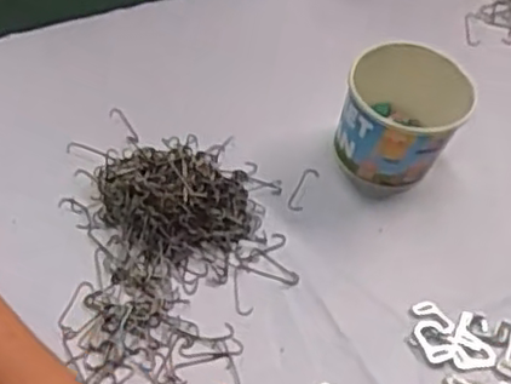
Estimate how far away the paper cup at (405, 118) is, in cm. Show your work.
Edges: (401, 42), (401, 191)
Real size ≈ 11.8 cm
Apparent size = 191 - 42 = 149 px
Focal length ≈ 770 px
Depth = focal length · real size / apparent size = 770 · 11.8 / 149 = 61.0 cm
